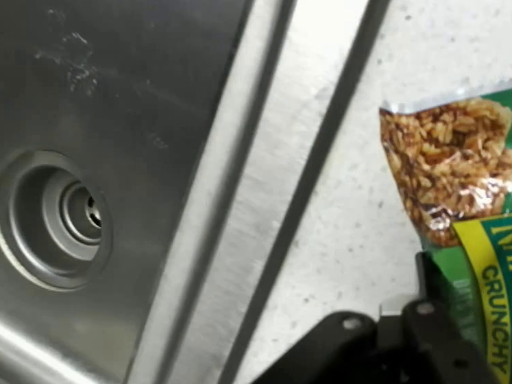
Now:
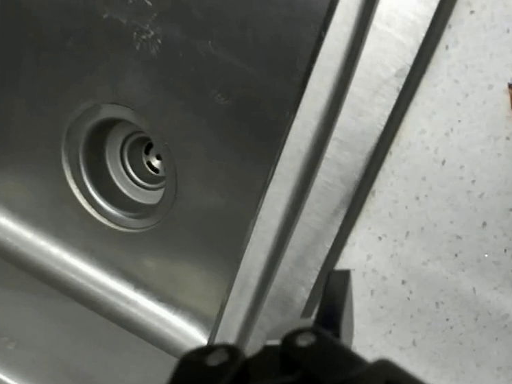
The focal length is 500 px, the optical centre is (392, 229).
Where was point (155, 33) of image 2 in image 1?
[90, 72]
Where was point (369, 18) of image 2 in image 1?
[284, 28]
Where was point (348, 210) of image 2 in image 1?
[266, 265]
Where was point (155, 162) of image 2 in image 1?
[97, 215]
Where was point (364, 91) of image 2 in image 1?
[280, 117]
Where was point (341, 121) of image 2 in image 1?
[254, 156]
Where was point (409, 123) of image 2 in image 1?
[337, 156]
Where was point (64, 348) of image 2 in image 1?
out of view
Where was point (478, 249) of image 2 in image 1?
hidden
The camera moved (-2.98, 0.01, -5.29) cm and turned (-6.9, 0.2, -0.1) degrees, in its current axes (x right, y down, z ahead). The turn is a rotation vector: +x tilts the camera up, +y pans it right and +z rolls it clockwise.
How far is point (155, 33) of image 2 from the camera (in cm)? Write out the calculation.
In image 1: (90, 72)
Lens distortion: small
Without the rotation = (90, 72) rotated by (6.9, -0.2, 0.1) degrees = (74, 2)
Parallax in x = 74 - 155 = -81 px
Pixels from centre = 74 - 392 = -318 px
Depth = (focal length * move right - pixels from centre * move ahead) / parallax = (500 * (-2.98) - (-318) * (-5.29)) / (-81) = (-1490 - 1682.22) / (-81) = -3172.22 / (-81) = 39.2 cm
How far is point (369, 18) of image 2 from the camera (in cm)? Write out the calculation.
In image 1: (284, 28)
Lens distortion: small
Without the rotation = (284, 28) rotated by (6.9, -0.2, 0.1) degrees = (276, -46)
Parallax in x = 276 - 369 = -93 px
Pixels from centre = 276 - 392 = -116 px
Depth = (focal length * move right - pixels from centre * move ahead) / parallax = (500 * (-2.98) - (-116) * (-5.29)) / (-93) = (-1490 - 613.64) / (-93) = -2103.64 / (-93) = 22.6 cm
